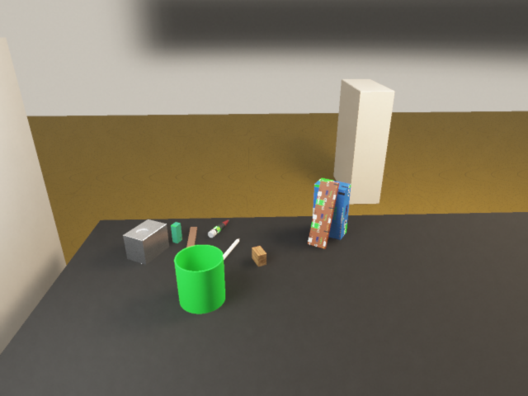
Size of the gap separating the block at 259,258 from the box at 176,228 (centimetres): 20.3
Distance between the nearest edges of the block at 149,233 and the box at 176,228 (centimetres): 2.0
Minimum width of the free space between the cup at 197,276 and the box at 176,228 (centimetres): 18.5
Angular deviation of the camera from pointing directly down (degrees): 65
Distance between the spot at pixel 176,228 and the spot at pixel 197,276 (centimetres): 28.0
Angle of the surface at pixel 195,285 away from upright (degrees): 0
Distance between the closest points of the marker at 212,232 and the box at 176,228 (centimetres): 6.7
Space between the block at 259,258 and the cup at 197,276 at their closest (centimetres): 11.1
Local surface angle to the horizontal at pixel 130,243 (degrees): 90
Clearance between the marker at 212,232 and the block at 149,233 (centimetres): 10.3
